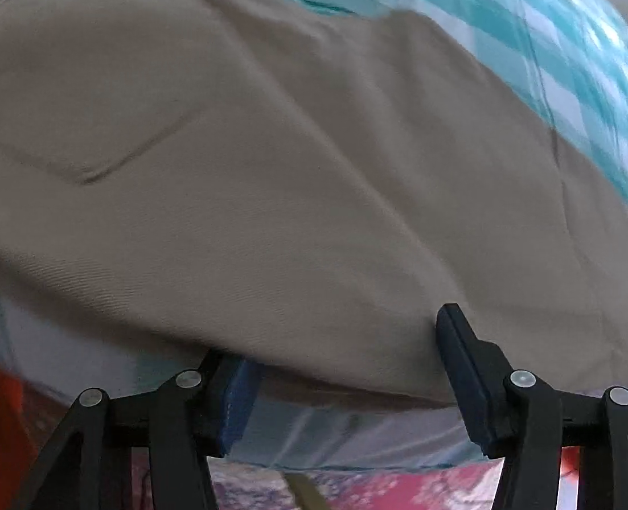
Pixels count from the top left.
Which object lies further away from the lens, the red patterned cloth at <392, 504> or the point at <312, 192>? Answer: the red patterned cloth at <392, 504>
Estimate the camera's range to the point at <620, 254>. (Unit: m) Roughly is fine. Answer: 0.22 meters
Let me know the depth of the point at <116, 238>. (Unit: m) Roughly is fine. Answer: 0.11 meters
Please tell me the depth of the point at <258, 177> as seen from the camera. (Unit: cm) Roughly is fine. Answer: 14 centimeters
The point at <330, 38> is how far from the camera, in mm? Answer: 193 millimeters
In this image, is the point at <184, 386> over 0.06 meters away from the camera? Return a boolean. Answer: true
